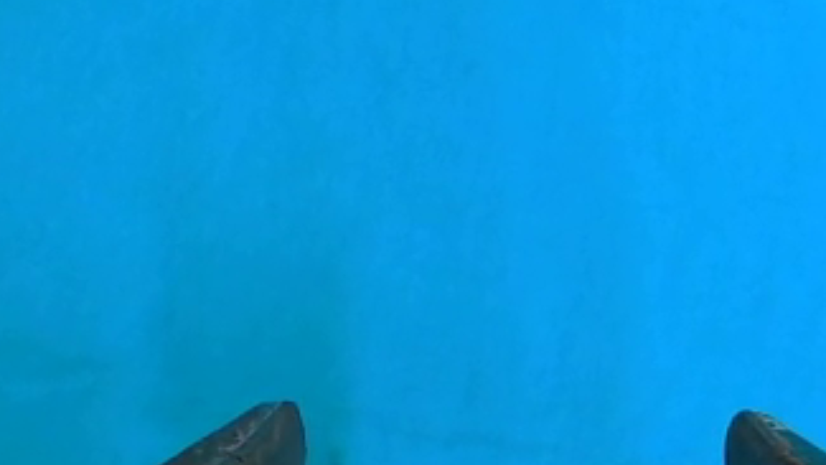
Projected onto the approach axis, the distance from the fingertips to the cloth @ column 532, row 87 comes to 7.2 inches.
